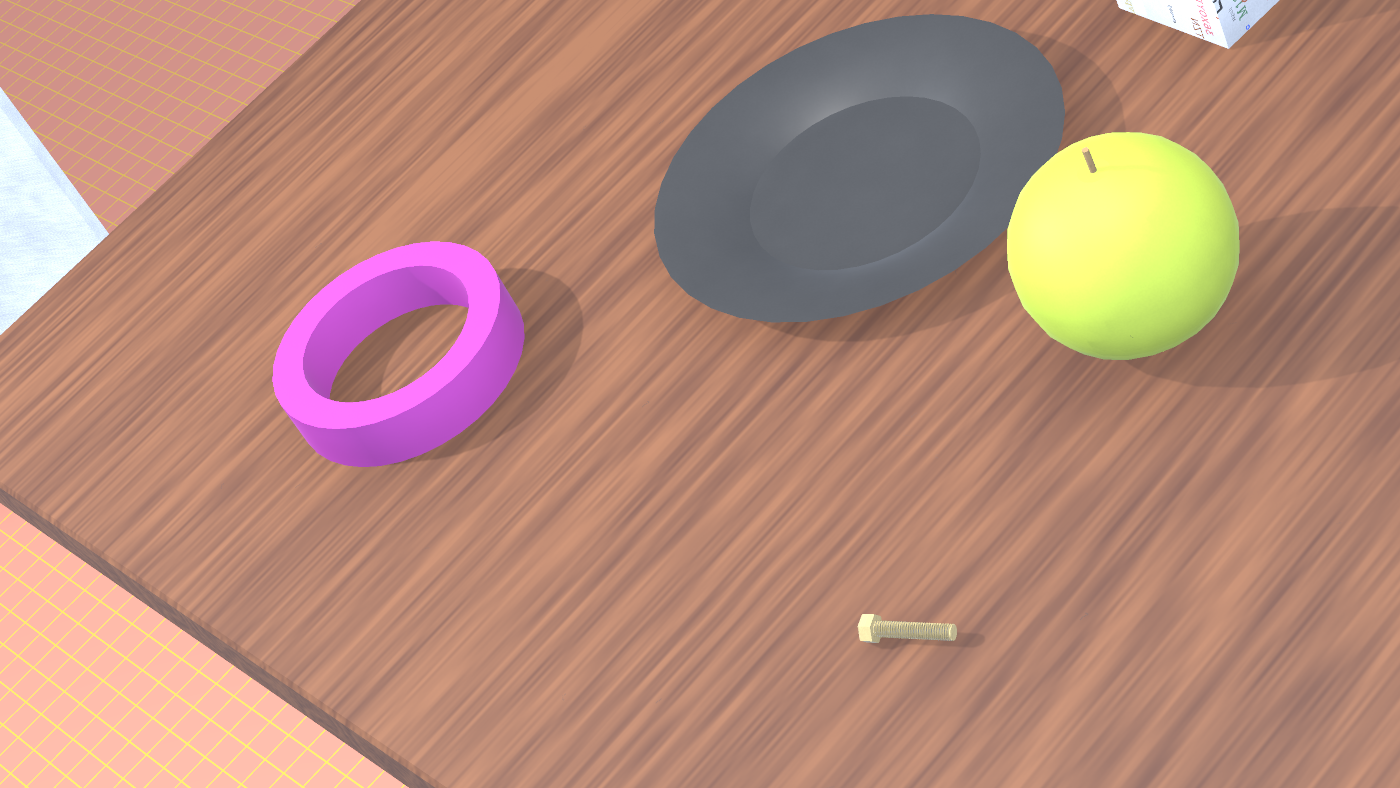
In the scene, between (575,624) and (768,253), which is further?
(768,253)

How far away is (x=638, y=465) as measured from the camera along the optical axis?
41.25 inches

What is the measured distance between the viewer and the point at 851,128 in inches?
44.48

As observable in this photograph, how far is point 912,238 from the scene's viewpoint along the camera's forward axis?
1.069m

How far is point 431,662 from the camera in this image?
1.018 metres

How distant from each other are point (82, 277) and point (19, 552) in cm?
135.5

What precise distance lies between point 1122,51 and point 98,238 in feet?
4.551

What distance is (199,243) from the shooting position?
126.2 cm

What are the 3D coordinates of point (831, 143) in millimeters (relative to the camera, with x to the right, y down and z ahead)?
(54, -104, 1128)

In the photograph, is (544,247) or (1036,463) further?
(544,247)

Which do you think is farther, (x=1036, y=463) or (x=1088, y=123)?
(x=1088, y=123)

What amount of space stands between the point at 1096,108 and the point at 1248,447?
20.1 cm

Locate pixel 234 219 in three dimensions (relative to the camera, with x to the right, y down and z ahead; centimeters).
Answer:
(-21.6, -8.1, 126.4)

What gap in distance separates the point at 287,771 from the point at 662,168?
1193 millimetres

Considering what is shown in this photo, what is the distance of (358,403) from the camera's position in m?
1.099

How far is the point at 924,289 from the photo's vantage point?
3.455ft

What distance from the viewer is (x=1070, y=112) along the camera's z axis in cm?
109.0
